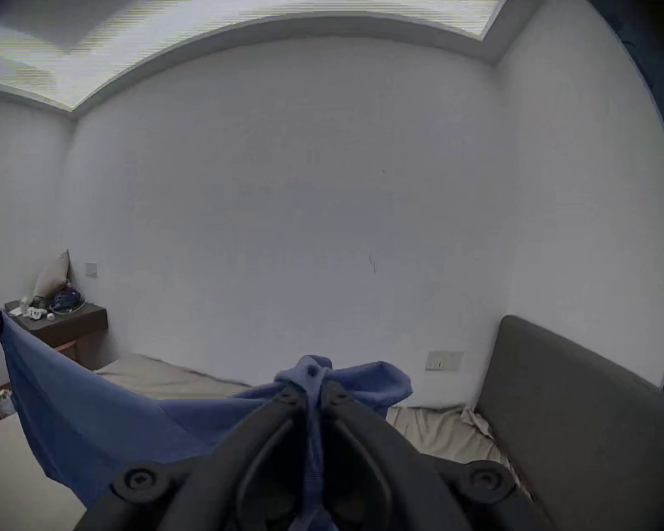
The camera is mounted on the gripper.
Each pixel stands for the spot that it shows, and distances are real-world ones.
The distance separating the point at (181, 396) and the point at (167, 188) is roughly 1032mm.
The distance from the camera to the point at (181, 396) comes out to 816mm.
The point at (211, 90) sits 971mm from the camera.
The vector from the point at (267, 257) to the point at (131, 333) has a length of 1054mm.
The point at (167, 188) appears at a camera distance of 1017mm.
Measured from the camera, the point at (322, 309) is 983mm away.
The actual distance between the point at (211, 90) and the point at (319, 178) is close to 840mm.
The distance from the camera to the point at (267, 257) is 991mm.
